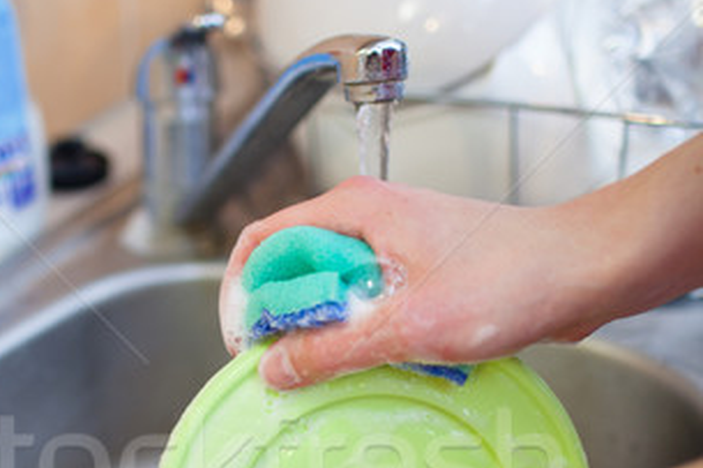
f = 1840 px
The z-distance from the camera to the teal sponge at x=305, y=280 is 78 cm.
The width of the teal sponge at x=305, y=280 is 6 cm.
